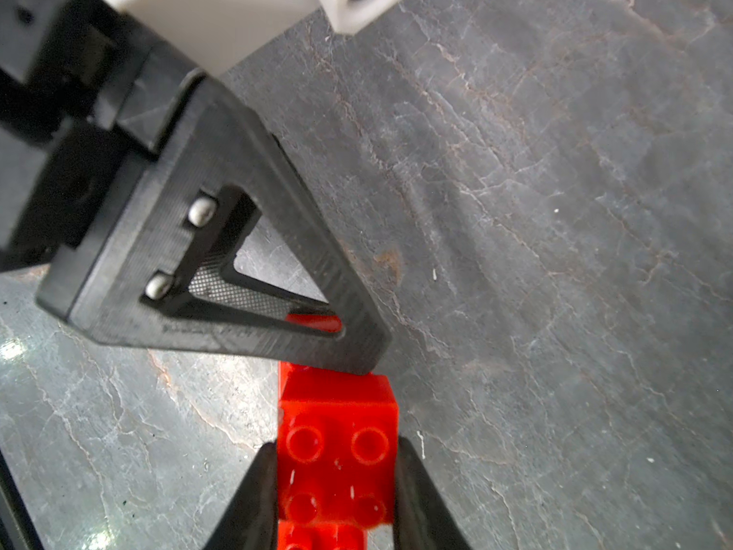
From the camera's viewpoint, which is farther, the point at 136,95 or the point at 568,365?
the point at 568,365

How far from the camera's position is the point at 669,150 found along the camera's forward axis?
0.615 feet

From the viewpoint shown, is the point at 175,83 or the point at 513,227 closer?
the point at 175,83

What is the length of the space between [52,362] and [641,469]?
0.348 metres

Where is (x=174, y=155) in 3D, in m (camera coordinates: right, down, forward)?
(-0.043, -0.025, 0.068)

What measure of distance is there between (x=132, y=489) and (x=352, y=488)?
19.1 centimetres

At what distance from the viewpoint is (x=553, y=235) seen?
18.8 cm

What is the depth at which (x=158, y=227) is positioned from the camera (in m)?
0.071

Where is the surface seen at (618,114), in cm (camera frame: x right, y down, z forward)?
(13.2, -7.9, 18.6)

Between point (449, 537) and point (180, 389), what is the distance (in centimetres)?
17.9

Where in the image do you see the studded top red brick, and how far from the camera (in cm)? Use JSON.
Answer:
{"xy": [336, 418], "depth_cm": 8.4}

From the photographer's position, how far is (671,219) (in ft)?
0.621

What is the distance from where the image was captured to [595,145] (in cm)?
18.6

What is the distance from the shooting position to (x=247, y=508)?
0.220ft

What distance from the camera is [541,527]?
19.6 centimetres

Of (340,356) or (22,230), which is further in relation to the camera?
(340,356)

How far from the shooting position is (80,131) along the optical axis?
0.182 ft

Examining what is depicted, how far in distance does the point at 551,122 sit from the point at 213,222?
0.606ft
